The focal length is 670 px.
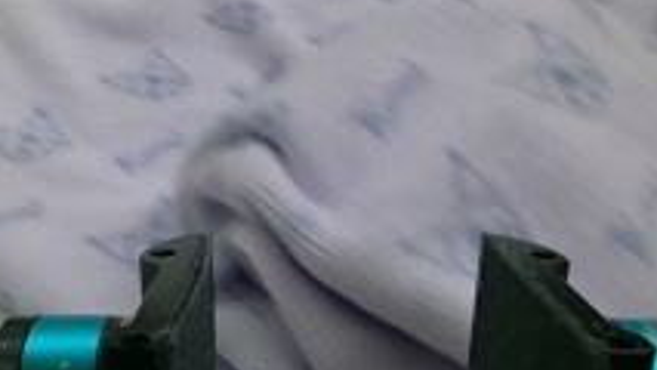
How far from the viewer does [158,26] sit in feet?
0.869

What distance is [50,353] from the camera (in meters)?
0.077

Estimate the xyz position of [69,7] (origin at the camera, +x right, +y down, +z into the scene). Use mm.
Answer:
(-102, -69, 264)

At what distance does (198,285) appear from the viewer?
0.089 metres

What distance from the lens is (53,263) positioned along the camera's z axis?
17.9 cm

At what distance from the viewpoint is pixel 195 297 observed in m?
0.086

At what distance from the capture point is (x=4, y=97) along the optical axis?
22.3 centimetres

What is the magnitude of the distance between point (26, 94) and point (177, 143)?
0.184 ft

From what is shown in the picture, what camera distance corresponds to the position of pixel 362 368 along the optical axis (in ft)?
0.452

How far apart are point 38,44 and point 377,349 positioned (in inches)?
7.11

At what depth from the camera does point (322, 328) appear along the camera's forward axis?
13.5cm

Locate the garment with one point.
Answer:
(306, 269)

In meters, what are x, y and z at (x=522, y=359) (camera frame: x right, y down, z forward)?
(0.025, 0.023, 0.086)

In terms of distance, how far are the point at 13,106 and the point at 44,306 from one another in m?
0.084
